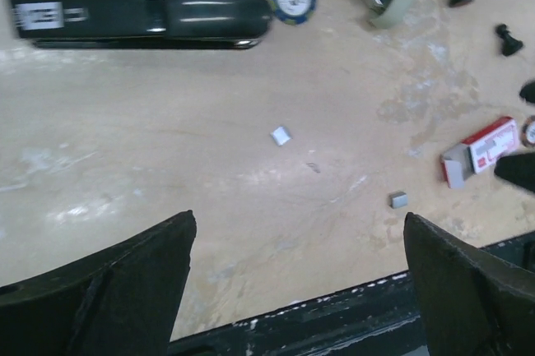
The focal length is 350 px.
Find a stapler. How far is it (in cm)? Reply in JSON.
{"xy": [180, 19], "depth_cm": 19.4}
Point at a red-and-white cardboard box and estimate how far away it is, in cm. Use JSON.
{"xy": [473, 154], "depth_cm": 38.1}
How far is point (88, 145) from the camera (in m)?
0.250
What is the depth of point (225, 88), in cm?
27.7
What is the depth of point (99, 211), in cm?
26.3
